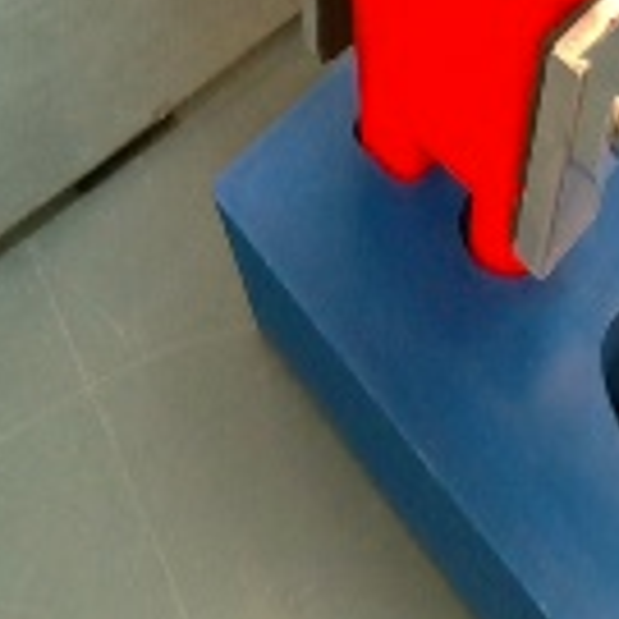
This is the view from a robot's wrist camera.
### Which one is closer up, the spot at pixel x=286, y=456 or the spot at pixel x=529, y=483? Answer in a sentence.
Of the spot at pixel x=286, y=456 and the spot at pixel x=529, y=483, the shallower in depth is the spot at pixel x=529, y=483.

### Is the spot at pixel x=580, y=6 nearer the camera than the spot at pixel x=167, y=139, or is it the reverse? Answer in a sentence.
The nearer to the camera, of the spot at pixel x=580, y=6 and the spot at pixel x=167, y=139, is the spot at pixel x=580, y=6.

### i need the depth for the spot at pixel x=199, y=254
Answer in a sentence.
The range from the camera to the spot at pixel x=199, y=254 is 23.3cm.

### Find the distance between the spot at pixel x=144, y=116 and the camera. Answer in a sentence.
The distance from the camera to the spot at pixel x=144, y=116 is 25.1cm.

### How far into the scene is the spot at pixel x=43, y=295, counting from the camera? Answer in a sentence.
Seen from the camera, the spot at pixel x=43, y=295 lies at a depth of 23.7cm.

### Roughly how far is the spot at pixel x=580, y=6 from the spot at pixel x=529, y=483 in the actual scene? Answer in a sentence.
From the spot at pixel x=580, y=6 to the spot at pixel x=529, y=483 it is 6.5cm.

